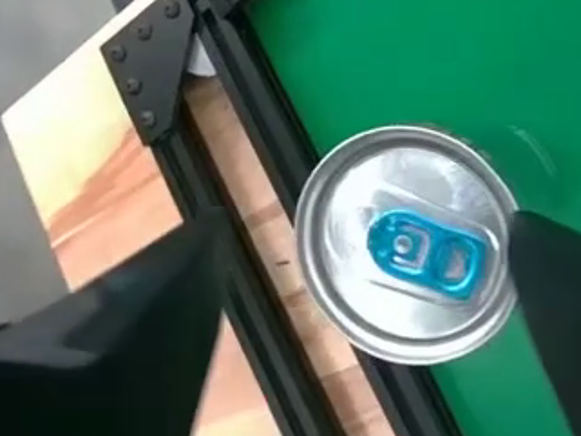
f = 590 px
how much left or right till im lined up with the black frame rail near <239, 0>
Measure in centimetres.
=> It's 4.6 centimetres to the left.
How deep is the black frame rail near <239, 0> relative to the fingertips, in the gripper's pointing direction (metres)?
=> Something like 0.180 metres.
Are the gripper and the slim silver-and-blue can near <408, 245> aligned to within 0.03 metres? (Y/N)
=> Y.
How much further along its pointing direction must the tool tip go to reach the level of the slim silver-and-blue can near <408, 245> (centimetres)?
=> 1.3 centimetres from the fingertips.
